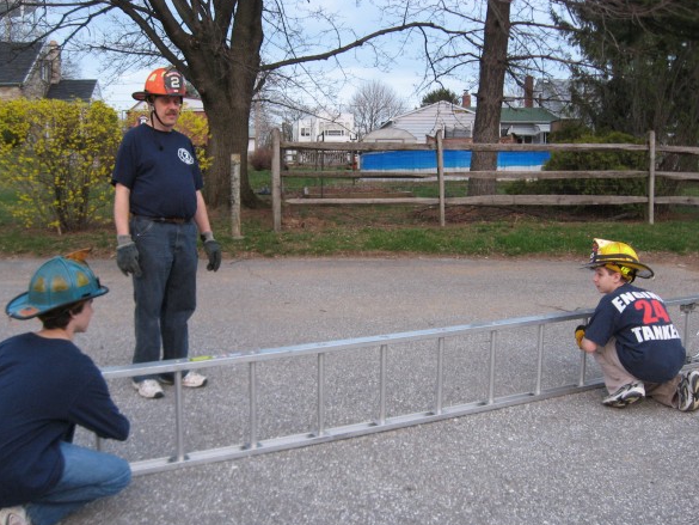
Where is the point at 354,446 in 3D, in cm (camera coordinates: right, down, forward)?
(3, 104, 371)

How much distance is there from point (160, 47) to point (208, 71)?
1.03m

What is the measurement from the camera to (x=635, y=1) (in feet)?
40.3

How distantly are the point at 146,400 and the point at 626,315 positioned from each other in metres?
3.17

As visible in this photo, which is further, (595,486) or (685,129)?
(685,129)

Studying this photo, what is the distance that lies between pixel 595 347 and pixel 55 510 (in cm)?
318

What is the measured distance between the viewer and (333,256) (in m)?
9.83

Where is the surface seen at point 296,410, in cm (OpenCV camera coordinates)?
(-34, 96, 426)

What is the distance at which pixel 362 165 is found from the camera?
34276 mm

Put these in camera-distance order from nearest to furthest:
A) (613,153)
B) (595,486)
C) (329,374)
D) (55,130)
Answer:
(595,486) < (329,374) < (55,130) < (613,153)

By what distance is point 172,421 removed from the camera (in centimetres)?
408

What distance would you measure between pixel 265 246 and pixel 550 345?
531 centimetres

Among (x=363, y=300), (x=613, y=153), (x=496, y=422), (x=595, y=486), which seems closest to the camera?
(x=595, y=486)

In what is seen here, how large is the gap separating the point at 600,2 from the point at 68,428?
12.2 meters

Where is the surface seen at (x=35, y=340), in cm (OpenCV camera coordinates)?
(-132, 33, 277)

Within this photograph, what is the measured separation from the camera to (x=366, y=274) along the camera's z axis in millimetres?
8653

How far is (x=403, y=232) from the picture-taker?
11.2m

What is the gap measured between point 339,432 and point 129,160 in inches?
85.3

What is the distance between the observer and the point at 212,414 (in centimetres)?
418

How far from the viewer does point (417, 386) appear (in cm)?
473

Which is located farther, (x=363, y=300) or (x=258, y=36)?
(x=258, y=36)

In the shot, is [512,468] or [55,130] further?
[55,130]

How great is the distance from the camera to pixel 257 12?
13251mm
